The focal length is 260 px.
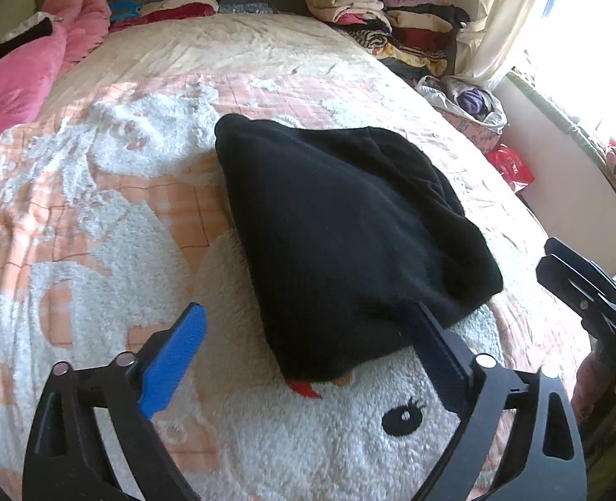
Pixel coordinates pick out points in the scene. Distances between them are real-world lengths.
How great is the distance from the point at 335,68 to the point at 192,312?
2.181 ft

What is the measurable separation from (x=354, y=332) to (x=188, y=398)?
11.2 cm

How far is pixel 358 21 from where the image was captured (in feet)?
3.230

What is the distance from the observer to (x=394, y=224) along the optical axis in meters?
0.180

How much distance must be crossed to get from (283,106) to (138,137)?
21.7 cm

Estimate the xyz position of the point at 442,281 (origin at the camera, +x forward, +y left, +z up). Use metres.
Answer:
(0.165, -0.094, -0.023)

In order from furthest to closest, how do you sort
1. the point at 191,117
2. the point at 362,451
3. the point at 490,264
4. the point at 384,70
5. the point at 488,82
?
the point at 488,82, the point at 384,70, the point at 191,117, the point at 490,264, the point at 362,451

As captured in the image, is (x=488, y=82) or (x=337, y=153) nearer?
(x=337, y=153)

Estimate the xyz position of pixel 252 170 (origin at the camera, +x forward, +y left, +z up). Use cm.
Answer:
(18.0, 4.0, 5.8)

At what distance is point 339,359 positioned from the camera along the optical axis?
0.401ft

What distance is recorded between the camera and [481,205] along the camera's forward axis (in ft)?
1.057

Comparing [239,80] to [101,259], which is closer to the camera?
[101,259]

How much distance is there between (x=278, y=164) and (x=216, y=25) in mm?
1074

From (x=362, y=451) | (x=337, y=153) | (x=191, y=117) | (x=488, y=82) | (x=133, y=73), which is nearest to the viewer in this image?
(x=362, y=451)

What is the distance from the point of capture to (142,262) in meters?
0.177

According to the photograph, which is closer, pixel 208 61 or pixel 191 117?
pixel 191 117

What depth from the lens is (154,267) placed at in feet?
0.582

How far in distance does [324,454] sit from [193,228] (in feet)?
0.649

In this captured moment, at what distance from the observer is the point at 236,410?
0.139 metres

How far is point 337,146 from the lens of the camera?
24.0cm

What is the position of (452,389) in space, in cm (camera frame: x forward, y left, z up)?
(6.2, -4.4, -4.3)

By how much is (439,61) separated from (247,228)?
5.908 ft

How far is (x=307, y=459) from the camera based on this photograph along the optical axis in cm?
12.7
